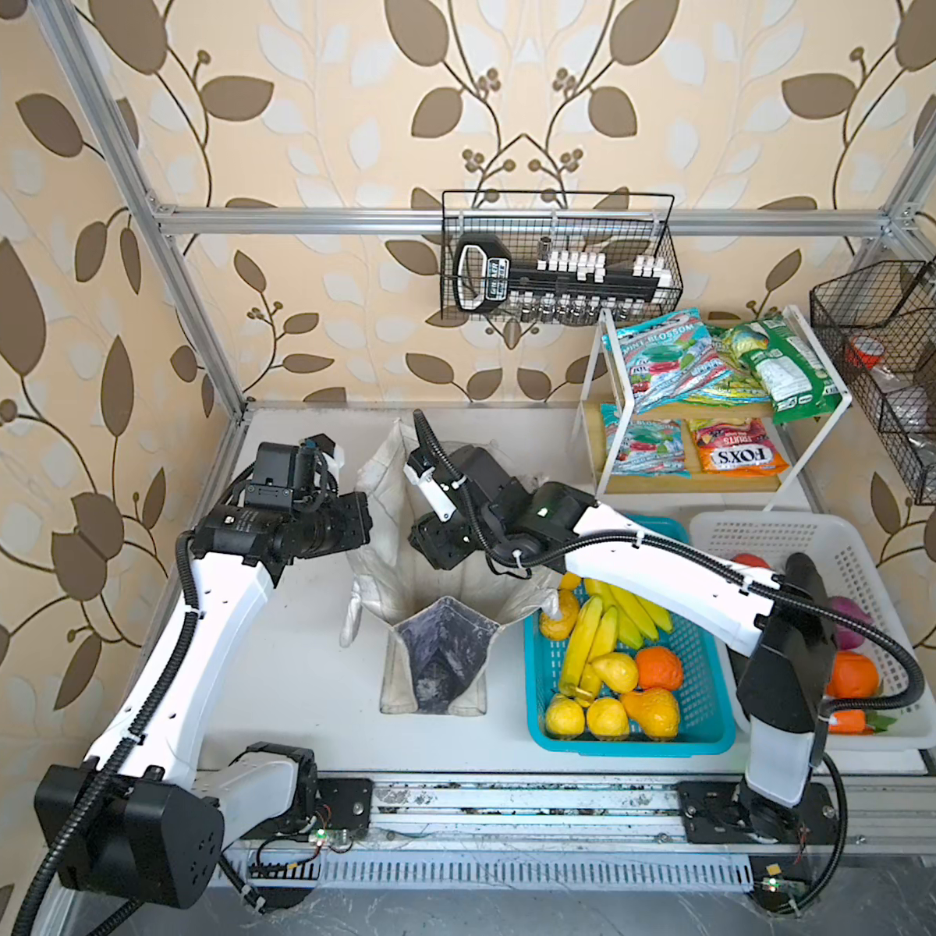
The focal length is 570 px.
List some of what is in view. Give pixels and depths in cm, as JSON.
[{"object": "black tool set in basket", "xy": [555, 285], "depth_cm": 85.3}, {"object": "red Fox's candy bag", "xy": [731, 449], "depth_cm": 91.3}, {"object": "orange fruit", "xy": [655, 666], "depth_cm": 81.9}, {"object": "yellow pear", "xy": [656, 710], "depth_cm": 78.1}, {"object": "aluminium base rail", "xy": [359, 817], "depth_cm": 74.7}, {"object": "white wire shelf rack", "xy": [689, 406], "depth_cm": 76.6}]
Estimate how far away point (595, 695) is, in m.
0.832
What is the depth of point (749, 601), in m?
0.474
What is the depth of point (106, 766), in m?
0.387
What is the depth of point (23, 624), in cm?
69.7
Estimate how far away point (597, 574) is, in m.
0.543
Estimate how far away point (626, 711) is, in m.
0.804
